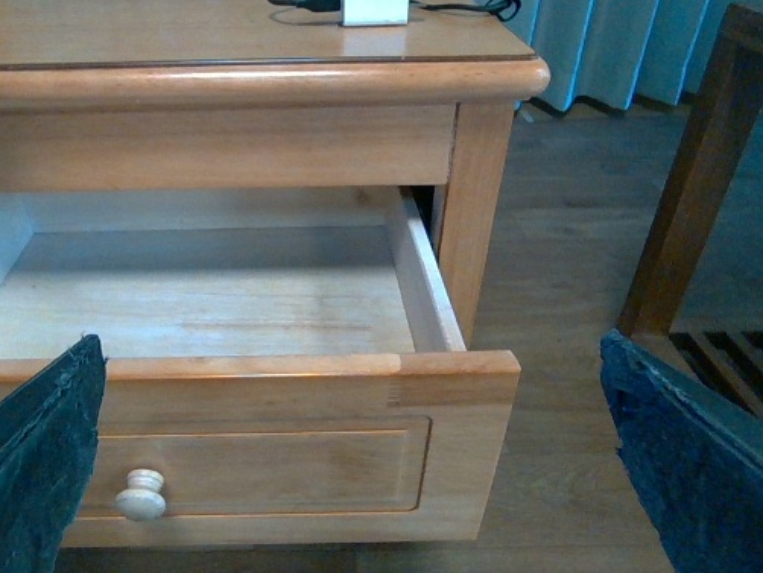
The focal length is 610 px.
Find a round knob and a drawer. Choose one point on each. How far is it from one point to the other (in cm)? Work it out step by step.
Round knob: pixel (142, 500), depth ~ 29.2 cm
Drawer: pixel (294, 376), depth ~ 27.5 cm
Gap in the image plane ~ 9.9 cm
Depth gap = 29.2 - 27.5 = 1.7 cm
Straight-line distance = sqrt(gap in the image plane**2 + depth gap**2) = sqrt(9.9**2 + 1.7**2) = 10.0 cm
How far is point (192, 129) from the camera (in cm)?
39.3
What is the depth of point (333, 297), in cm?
48.3
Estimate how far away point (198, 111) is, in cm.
38.5
